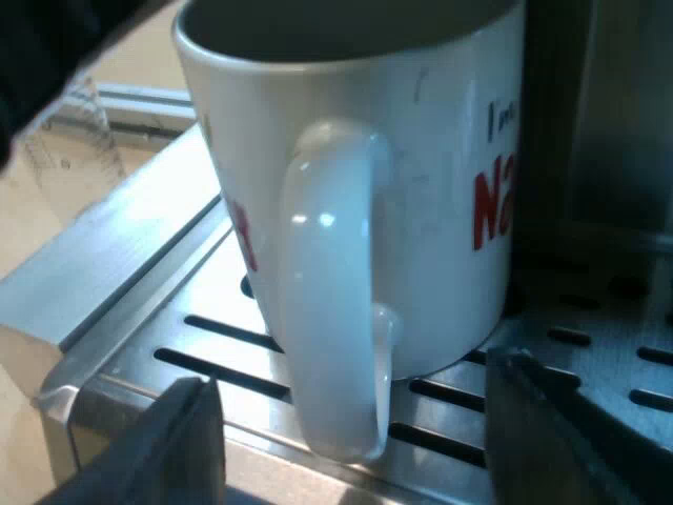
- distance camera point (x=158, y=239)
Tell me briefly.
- From where the picture was taken, point (x=158, y=239) is about 25.8 cm away.
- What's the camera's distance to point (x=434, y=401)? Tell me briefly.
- The distance between the lens and point (x=434, y=401) is 17.5 cm.
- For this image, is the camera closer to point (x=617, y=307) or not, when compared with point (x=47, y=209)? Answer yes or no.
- yes
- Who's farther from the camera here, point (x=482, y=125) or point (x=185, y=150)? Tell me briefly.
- Of point (x=482, y=125) and point (x=185, y=150), the more remote from the camera is point (x=185, y=150).
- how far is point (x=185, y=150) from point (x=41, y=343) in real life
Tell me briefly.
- Between point (x=41, y=343) and point (x=185, y=150), the distance is 12.4 cm.
